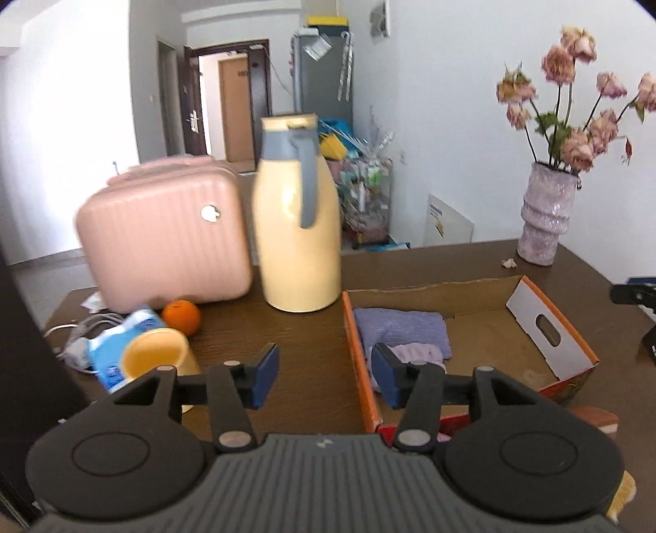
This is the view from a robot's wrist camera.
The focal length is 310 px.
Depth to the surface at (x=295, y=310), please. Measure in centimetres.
The surface at (x=295, y=310) appears at a camera distance of 51.4 centimetres.
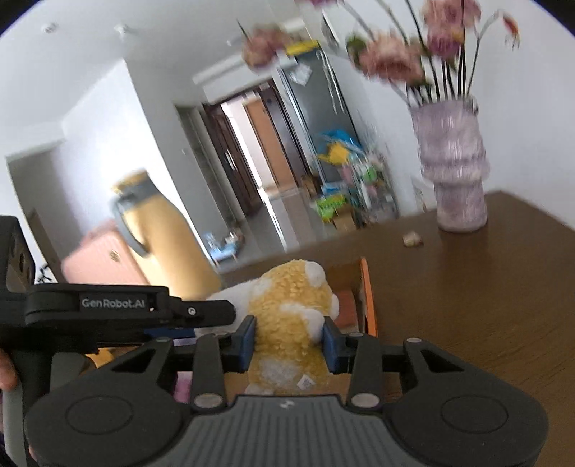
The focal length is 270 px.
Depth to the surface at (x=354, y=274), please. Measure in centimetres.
The surface at (x=354, y=274) appears at a camera distance of 35.1 centimetres.
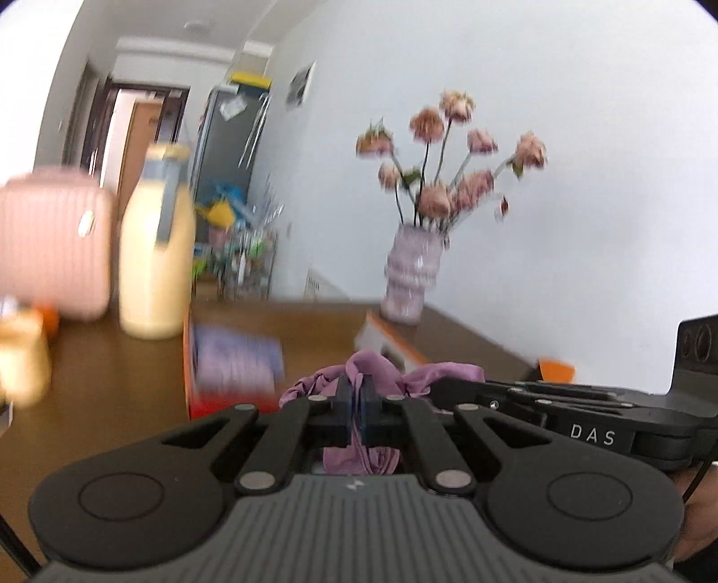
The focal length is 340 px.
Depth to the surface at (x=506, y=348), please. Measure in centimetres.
The surface at (x=506, y=348) appears at a camera distance of 83.6 centimetres.
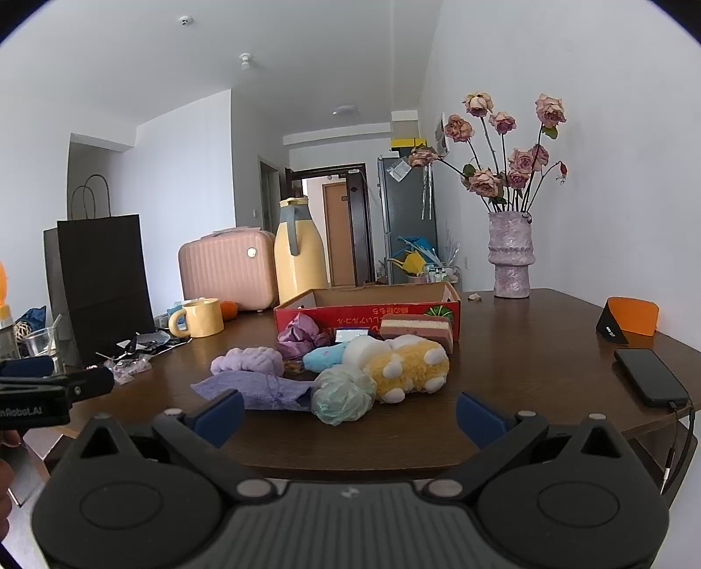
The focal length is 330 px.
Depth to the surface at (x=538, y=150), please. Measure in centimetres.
The surface at (x=538, y=150) appears at a camera distance of 65.6 centimetres.
